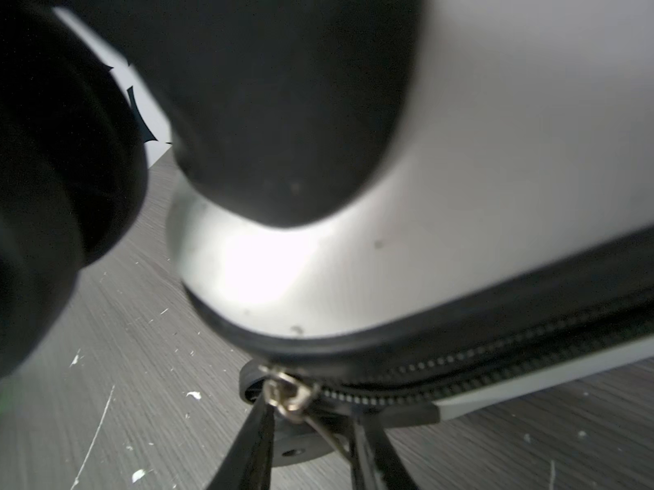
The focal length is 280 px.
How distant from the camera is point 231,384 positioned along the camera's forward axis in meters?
0.210

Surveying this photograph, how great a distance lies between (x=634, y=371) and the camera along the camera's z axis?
0.442 ft

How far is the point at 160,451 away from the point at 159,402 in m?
0.037

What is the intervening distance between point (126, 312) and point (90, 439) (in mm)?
125

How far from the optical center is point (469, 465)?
135mm

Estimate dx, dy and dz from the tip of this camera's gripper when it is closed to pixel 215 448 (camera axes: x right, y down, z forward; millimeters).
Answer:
(-71, 81, 91)

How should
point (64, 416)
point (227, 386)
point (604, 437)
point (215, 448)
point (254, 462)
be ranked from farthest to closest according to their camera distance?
point (64, 416)
point (227, 386)
point (215, 448)
point (604, 437)
point (254, 462)

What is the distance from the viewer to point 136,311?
0.310 metres

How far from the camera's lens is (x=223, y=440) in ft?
0.611

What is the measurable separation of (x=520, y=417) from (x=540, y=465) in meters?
0.017

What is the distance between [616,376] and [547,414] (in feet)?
0.117

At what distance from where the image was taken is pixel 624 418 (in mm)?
127

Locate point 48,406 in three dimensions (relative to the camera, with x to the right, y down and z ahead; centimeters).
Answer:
(-29.5, 16.1, 27.6)

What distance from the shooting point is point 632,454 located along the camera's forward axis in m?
0.121

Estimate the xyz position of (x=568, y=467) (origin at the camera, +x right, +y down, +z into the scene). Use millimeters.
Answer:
(105, 91, 124)

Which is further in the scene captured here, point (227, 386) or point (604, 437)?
point (227, 386)

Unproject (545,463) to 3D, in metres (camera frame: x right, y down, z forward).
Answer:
(0.098, 0.092, 0.127)

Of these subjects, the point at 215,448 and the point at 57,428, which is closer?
the point at 215,448

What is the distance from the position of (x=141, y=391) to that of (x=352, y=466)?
0.782 ft

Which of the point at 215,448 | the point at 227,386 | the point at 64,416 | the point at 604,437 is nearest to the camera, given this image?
the point at 604,437

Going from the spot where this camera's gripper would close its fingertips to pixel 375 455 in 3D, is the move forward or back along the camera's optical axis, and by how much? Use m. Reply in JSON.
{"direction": "back", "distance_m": 0.029}

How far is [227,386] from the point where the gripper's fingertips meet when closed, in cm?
14.6

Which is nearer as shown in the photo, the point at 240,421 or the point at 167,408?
the point at 240,421

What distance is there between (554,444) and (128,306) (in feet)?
1.300

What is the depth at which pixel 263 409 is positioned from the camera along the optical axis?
0.076 m

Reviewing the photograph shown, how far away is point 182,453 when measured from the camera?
19.1cm

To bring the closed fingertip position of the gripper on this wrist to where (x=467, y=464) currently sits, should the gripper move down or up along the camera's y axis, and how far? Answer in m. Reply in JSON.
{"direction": "down", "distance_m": 0.049}
